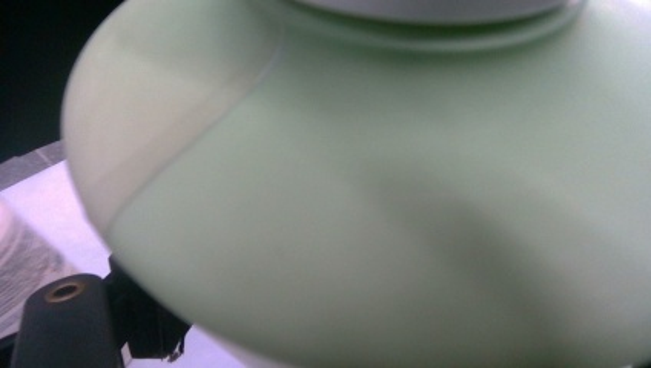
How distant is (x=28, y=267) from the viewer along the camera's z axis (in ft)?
0.53

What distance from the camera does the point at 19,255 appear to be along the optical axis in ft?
0.51

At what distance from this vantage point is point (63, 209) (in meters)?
0.35

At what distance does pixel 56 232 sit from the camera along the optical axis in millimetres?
336

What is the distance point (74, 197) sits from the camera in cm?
36.6

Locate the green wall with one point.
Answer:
(384,213)

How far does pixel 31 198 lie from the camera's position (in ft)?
1.19
